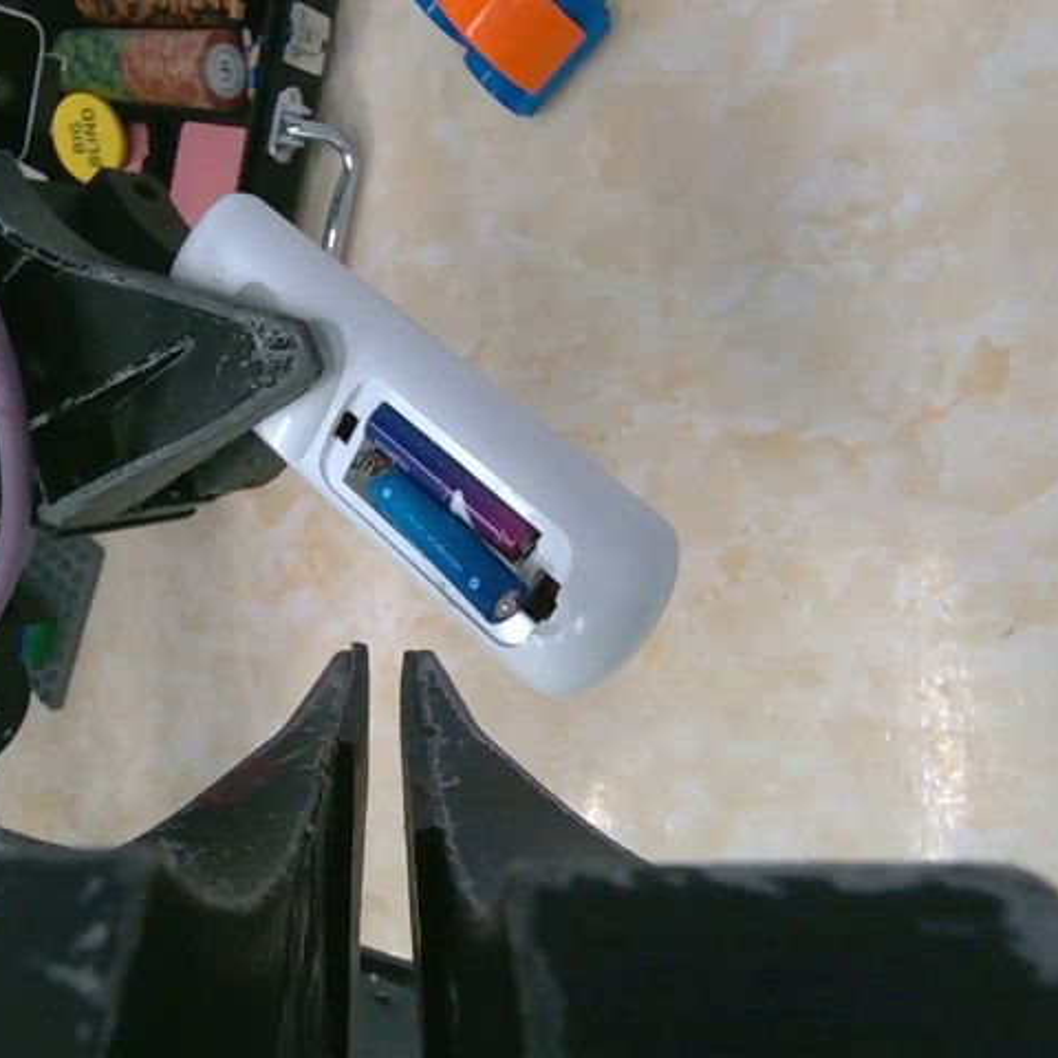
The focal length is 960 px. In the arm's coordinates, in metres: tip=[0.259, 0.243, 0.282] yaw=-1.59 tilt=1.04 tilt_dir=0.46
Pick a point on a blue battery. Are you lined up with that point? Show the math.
Blue battery: at (439, 534)
Going straight down, the gripper lands at: (532, 642)
Error right in the image: about -0.018 m
Error up in the image: about 0.021 m
Image right, in the arm's axes = (cos(yaw), sin(yaw)) = (cos(-1.59), sin(-1.59)) = (-0.019, -1.000)
Image up, in the arm's axes = (-sin(yaw), cos(yaw)) = (1.000, -0.019)
Move = error right * image right + error up * image up = -0.018 * (-0.019, -1.000) + 0.021 * (1.000, -0.019) = (0.021, 0.018) m
New position = tip + move = (0.259, 0.243) + (0.021, 0.018) = (0.280, 0.261) m
Length of the move = sqrt(0.021^2 + 0.018^2) = 0.028 m
Lined up (within 0.02 m)? 0.028 >= 0.02, so no
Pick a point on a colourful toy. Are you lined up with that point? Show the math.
Colourful toy: at (523, 78)
Going straight down, the gripper lands at: (532, 642)
Error right in the image: about -0.109 m
Error up in the image: about 0.211 m
Image right, in the arm's axes = (cos(yaw), sin(yaw)) = (cos(-1.59), sin(-1.59)) = (-0.019, -1.000)
Image up, in the arm's axes = (-sin(yaw), cos(yaw)) = (1.000, -0.019)
Move = error right * image right + error up * image up = -0.109 * (-0.019, -1.000) + 0.211 * (1.000, -0.019) = (0.213, 0.105) m
New position = tip + move = (0.259, 0.243) + (0.213, 0.105) = (0.472, 0.348) m
Length of the move = sqrt(0.213^2 + 0.105^2) = 0.237 m
Lined up (within 0.02 m)? 0.237 >= 0.02, so no
